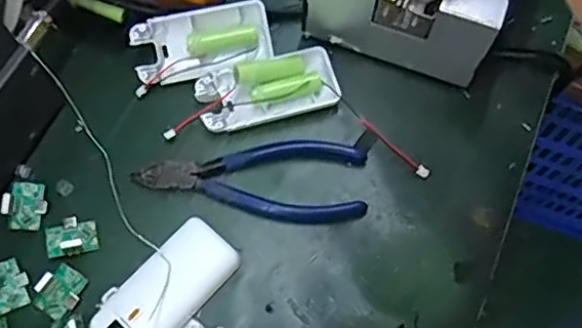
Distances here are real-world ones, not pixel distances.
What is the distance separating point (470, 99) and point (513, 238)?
760 mm

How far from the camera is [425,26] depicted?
38.5 centimetres

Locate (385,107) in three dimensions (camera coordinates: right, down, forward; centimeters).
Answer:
(6.6, -3.9, 42.8)

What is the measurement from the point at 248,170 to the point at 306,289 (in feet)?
0.28

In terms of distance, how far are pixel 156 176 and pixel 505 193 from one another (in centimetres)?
23.1

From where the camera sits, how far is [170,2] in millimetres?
436

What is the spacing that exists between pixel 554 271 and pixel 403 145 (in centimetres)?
79.5

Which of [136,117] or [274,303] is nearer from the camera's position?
[274,303]

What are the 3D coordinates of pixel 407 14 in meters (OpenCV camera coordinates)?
(0.071, -0.091, 0.378)

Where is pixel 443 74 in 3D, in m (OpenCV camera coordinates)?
(0.106, -0.062, 0.428)

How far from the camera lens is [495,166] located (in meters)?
0.42

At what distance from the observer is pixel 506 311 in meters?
1.08

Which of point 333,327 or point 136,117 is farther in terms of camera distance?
point 136,117

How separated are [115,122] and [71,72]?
0.05 m

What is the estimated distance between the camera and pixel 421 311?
0.38 metres

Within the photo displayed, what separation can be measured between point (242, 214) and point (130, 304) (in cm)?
8.8

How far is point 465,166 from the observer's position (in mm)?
416

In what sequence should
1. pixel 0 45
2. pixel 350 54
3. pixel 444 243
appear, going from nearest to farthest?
pixel 0 45
pixel 444 243
pixel 350 54

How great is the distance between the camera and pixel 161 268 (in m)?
0.37

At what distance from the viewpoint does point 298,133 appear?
1.403 feet

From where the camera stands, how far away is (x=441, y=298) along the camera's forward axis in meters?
0.38

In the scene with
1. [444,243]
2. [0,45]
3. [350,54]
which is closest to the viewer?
[0,45]

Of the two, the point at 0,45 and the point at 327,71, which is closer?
the point at 0,45
